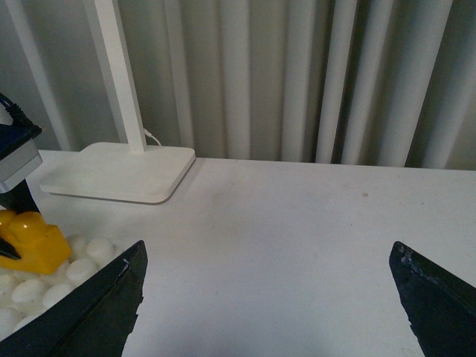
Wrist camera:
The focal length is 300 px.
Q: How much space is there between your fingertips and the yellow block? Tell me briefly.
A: Measured at the fingertips, my distance to the yellow block is 9.2 inches.
